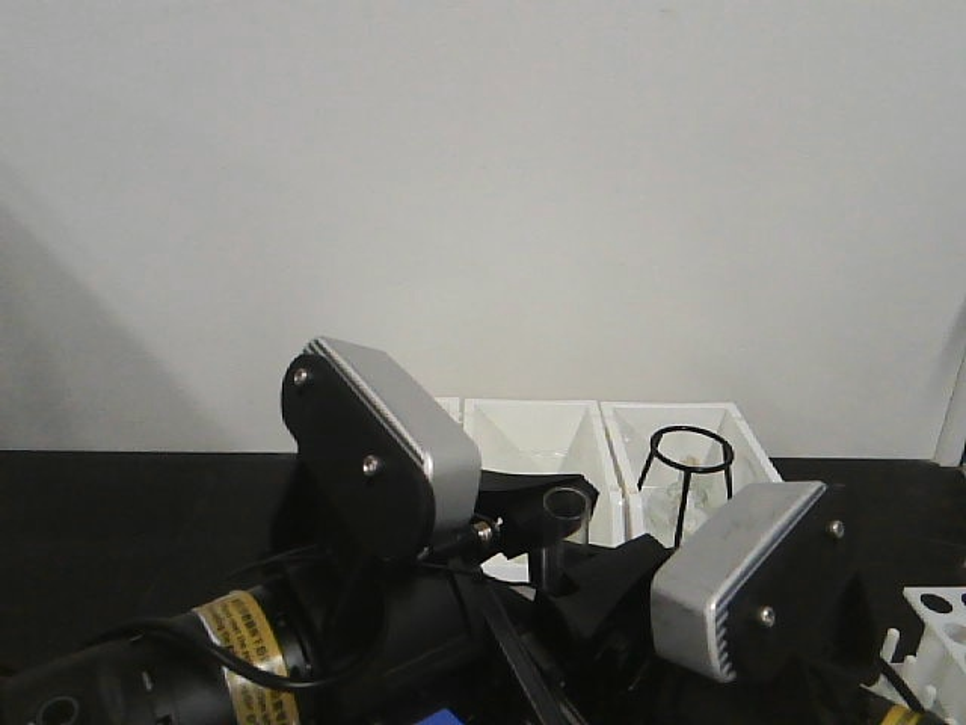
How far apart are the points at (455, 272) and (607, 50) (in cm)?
28.8
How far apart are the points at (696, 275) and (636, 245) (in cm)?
8.2
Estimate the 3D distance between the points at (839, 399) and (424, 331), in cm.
52.3
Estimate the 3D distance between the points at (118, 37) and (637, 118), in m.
0.547
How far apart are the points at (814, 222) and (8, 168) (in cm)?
89.6
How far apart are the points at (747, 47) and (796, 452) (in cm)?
50.0
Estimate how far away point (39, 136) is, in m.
0.803
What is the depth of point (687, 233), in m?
0.837
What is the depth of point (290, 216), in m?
0.835
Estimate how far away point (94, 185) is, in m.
0.830
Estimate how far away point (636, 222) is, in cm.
83.5
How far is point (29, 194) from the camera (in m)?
0.828
